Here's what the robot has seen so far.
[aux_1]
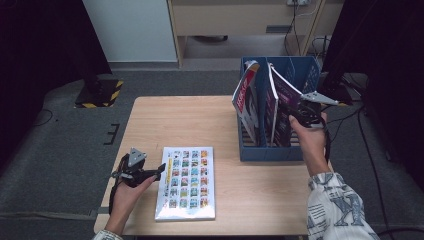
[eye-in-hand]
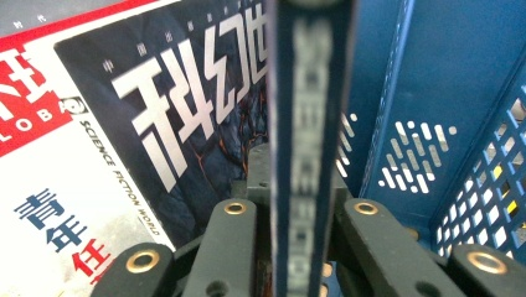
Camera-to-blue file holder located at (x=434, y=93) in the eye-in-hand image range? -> 21.7 cm
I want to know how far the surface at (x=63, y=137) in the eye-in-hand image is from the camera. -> 15.1 cm
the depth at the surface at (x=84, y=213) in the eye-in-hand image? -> 15.7 cm
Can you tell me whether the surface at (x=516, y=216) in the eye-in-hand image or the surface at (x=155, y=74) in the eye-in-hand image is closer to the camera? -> the surface at (x=155, y=74) in the eye-in-hand image
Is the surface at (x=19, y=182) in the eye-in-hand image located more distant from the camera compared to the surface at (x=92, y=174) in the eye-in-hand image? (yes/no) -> no
